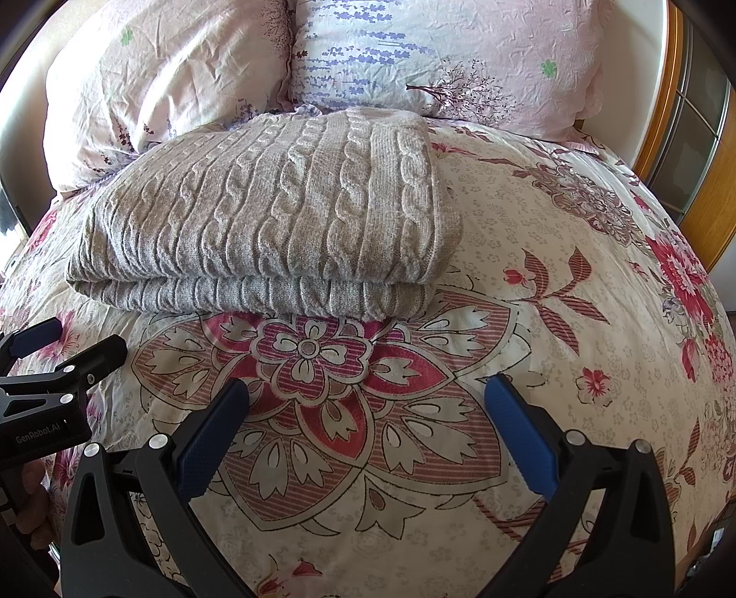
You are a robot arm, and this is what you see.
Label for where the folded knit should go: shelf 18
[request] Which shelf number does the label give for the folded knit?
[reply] The label says the folded knit should go on shelf 18.
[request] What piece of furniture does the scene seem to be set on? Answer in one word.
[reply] Bed
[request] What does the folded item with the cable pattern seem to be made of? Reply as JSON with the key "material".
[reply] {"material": "knitted yarn"}
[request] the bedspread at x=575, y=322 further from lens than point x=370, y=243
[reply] yep
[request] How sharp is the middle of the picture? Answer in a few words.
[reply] Sharp and in focus
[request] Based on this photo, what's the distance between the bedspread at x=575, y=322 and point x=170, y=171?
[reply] 9.7 in
